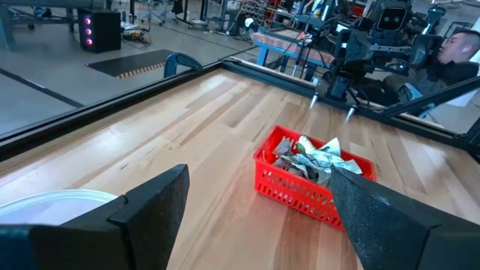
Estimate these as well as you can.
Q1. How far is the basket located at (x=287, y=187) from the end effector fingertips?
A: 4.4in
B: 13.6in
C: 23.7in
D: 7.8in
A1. D

